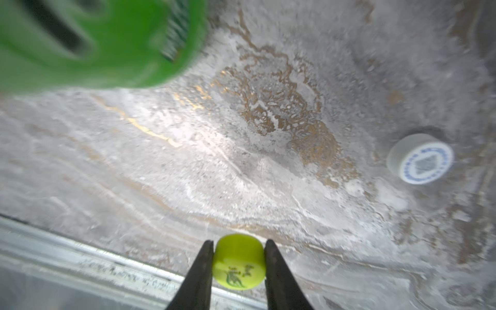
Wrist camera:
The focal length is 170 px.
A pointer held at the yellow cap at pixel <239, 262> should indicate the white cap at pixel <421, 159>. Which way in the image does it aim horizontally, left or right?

Right

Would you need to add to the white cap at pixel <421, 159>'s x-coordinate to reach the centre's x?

No

